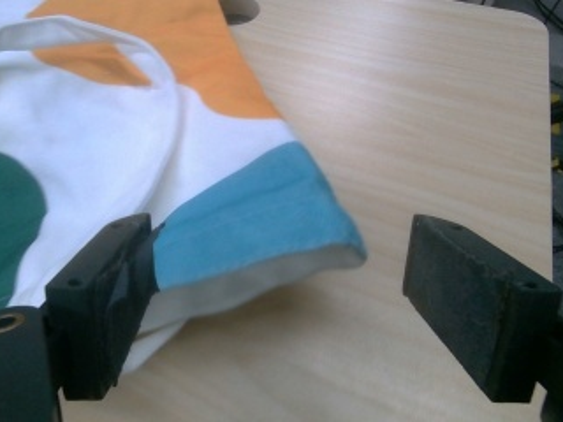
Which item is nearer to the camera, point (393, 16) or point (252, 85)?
point (252, 85)

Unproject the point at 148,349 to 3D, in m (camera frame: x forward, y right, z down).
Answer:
(0.170, -0.061, 0.063)

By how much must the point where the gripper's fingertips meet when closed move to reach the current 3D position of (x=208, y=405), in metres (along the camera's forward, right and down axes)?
(0.053, -0.030, 0.078)

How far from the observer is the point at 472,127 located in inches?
10.34

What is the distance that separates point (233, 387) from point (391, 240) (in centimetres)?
11.3

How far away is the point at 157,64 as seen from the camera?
265mm

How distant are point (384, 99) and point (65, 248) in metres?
0.223

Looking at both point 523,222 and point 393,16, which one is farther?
point 393,16

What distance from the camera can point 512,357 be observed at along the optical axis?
7.4 cm

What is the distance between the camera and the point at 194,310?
0.163 m

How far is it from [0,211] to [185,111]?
0.125 metres

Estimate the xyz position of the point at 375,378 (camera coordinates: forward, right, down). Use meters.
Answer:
(0.179, 0.043, 0.077)

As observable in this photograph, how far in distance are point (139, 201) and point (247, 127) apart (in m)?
0.079

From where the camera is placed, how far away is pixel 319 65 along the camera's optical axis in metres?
0.287

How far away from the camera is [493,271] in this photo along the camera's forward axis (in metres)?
0.076

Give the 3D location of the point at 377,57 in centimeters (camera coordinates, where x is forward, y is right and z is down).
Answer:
(29.6, 7.1, -11.6)

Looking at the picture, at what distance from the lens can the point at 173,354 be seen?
0.176m

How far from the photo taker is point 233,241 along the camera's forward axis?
0.158 meters

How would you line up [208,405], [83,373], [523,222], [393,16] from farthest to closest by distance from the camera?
[393,16]
[523,222]
[208,405]
[83,373]

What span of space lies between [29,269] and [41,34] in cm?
18.8

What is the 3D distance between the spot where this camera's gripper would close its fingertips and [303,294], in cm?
9.2

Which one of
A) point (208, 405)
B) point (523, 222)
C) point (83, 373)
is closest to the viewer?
point (83, 373)

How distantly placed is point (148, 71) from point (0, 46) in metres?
0.113

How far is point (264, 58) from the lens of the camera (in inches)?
11.39

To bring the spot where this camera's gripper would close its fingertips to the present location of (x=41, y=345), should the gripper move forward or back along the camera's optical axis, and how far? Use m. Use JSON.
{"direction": "back", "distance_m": 0.058}

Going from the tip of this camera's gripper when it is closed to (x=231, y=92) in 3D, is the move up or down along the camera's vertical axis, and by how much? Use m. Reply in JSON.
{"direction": "up", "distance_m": 0.088}
